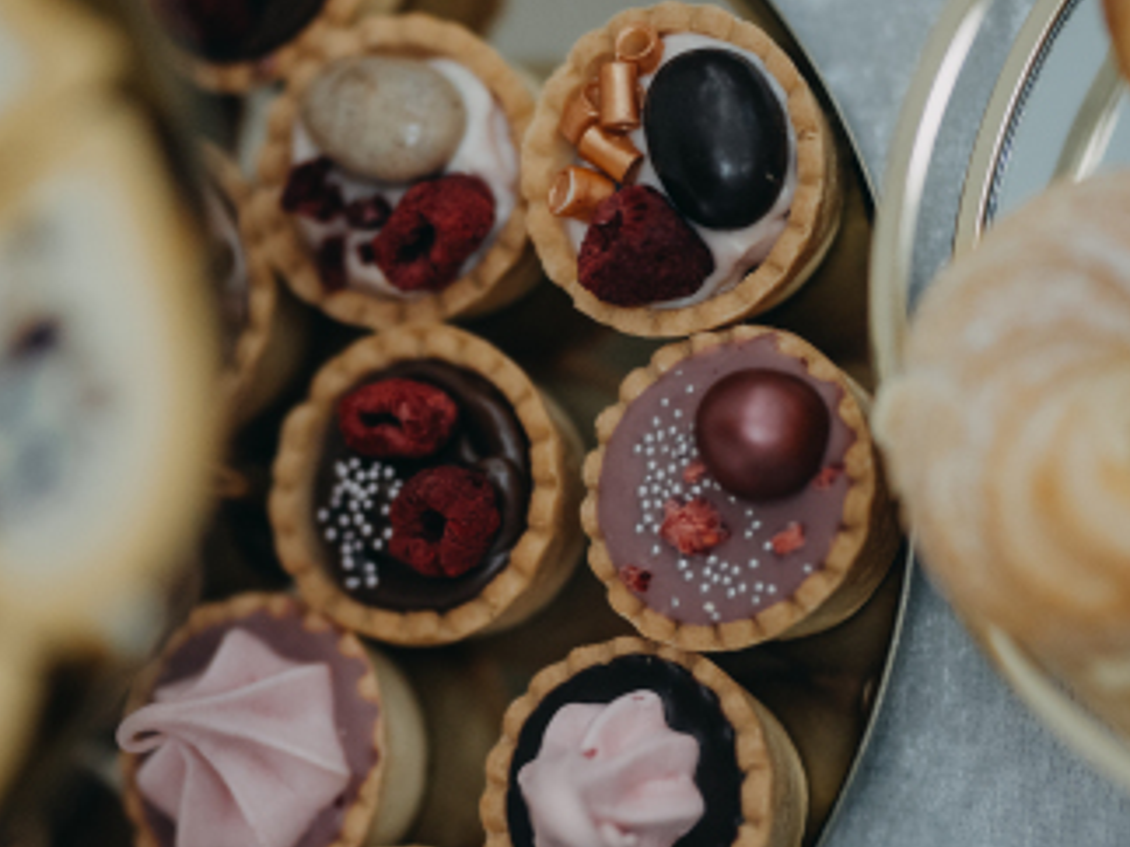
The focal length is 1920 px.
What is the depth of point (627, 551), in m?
0.306
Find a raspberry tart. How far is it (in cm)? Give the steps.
Position in the image: (425, 491)
Endpoints: (379, 334), (470, 635)
Apparent size = √((470 − 379)² + (635 − 334)²) = 314 px
Physical size ≈ 5.2 cm
Distance from the camera = focal length × physical size / apparent size = 1920 × 5.2 / 314 = 31.8 cm
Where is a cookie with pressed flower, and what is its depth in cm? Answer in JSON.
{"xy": [15, 386], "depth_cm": 18.3}
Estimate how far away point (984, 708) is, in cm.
31.0
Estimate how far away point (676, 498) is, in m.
0.304
